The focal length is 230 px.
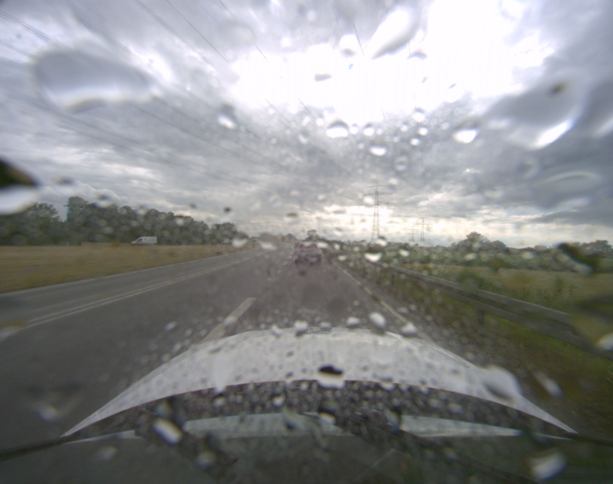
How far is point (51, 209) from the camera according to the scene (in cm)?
7345

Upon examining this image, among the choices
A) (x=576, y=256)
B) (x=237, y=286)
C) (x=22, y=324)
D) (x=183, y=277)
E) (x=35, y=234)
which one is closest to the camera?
(x=22, y=324)

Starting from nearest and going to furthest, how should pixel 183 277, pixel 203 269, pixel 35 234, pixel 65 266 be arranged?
1. pixel 183 277
2. pixel 203 269
3. pixel 65 266
4. pixel 35 234

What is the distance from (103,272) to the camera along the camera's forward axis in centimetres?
1307

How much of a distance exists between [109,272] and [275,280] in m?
11.0

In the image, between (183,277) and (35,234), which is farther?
(35,234)

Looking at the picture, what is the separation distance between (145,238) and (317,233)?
202ft

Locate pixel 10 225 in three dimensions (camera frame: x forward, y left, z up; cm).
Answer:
(5370, 7035, 344)

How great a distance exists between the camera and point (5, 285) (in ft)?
30.8

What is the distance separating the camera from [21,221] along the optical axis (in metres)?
55.9

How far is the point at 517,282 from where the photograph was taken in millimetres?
21283

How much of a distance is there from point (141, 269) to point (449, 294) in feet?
52.7

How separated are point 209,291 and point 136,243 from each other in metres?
64.1

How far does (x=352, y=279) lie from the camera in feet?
29.7

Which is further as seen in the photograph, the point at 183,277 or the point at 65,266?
the point at 65,266

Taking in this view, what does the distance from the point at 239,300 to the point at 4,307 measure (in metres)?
5.84

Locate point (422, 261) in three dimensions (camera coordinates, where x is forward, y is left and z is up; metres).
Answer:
(48.65, -23.68, -4.36)

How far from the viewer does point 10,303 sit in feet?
20.3

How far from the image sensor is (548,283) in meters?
21.6

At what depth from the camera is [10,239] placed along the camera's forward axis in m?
52.3

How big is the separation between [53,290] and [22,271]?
8.72 m

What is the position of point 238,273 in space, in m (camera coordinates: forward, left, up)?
(11.35, 3.57, -1.61)

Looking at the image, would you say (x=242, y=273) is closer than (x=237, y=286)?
No
